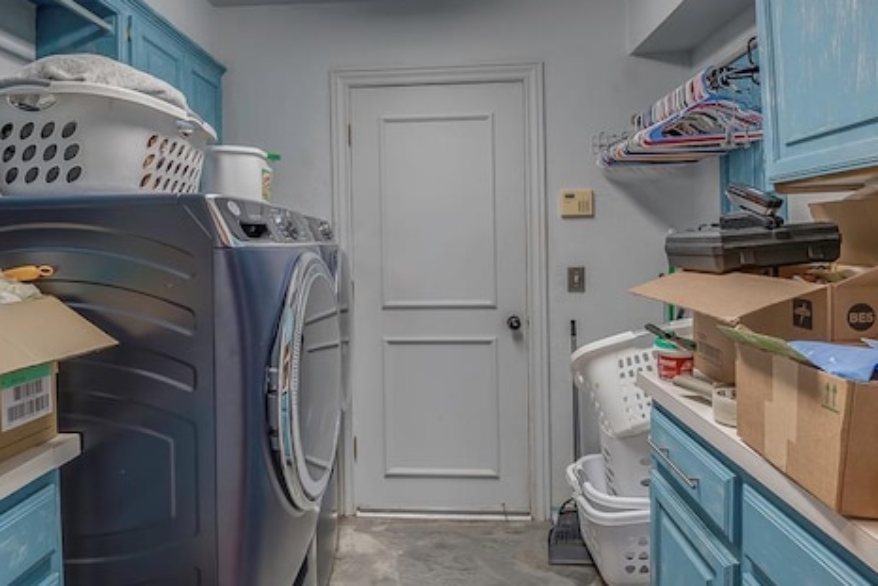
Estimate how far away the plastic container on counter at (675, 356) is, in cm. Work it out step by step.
Edge pixels: (666, 338), (666, 380)
Physical size: about 10.9 cm
Size in pixels = 380 - 338 = 42 px
Focal length: about 620 px
Distance from the camera = focal length * physical size / size in pixels = 620 * 10.9 / 42 = 160.9 cm
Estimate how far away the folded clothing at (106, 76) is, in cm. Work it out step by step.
Edge pixels: (25, 66), (187, 99)
Physical size: about 37.1 cm
Size in pixels = sqrt((187 - 25)^2 + (99 - 66)^2) = 165 px
Distance from the camera = focal length * physical size / size in pixels = 620 * 37.1 / 165 = 139.4 cm
